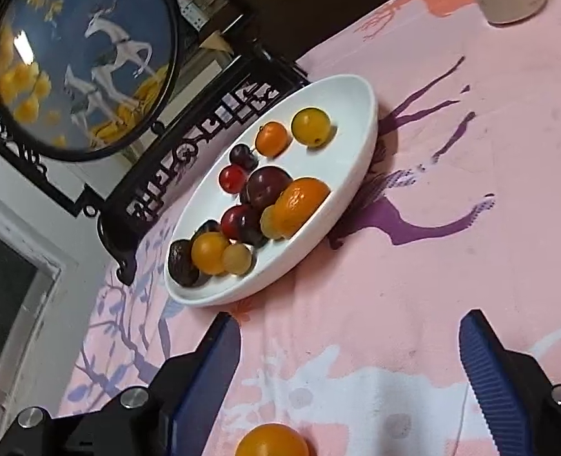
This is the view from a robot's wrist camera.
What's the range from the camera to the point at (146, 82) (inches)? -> approximately 19.2 inches
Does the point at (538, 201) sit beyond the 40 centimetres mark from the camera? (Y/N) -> N
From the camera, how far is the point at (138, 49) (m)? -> approximately 0.463 metres
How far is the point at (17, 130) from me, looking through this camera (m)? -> approximately 0.479 metres
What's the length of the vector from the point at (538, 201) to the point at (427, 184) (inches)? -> approximately 3.1 inches
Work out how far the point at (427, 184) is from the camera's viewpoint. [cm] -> approximately 23.7 centimetres
